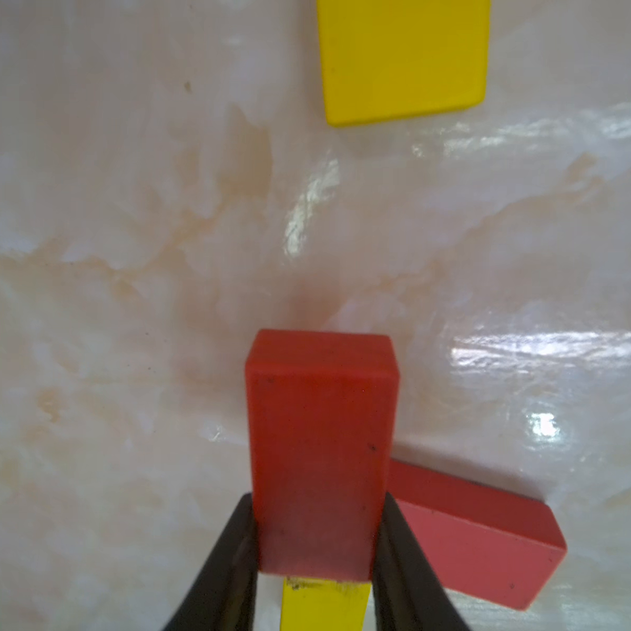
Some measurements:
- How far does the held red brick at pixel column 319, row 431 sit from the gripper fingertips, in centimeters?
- It measures 4cm.
